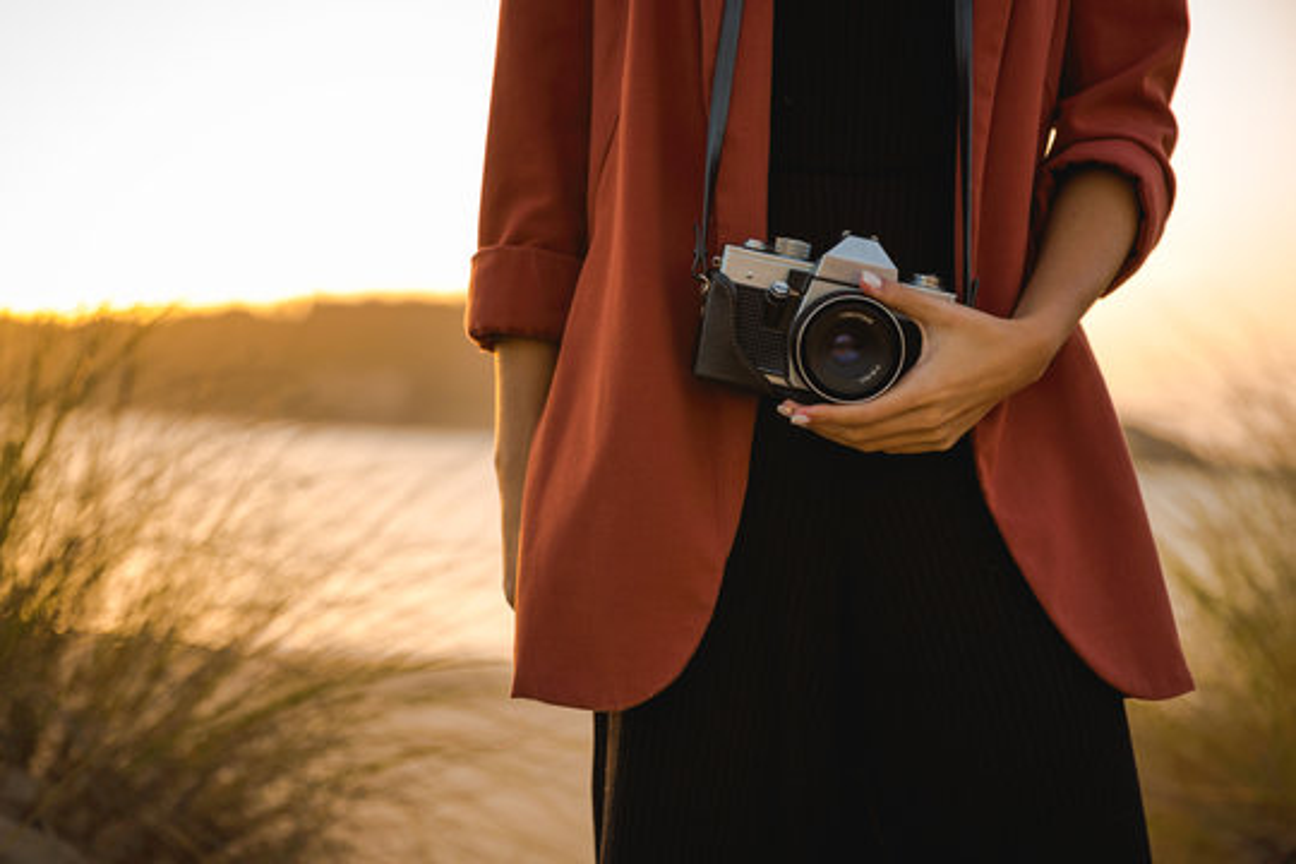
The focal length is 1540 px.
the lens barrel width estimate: 6.0 cm
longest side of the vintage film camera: 13.8 cm
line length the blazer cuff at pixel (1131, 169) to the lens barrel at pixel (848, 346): 19.0 cm
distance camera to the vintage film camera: 84.3 cm
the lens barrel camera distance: 83.8 cm
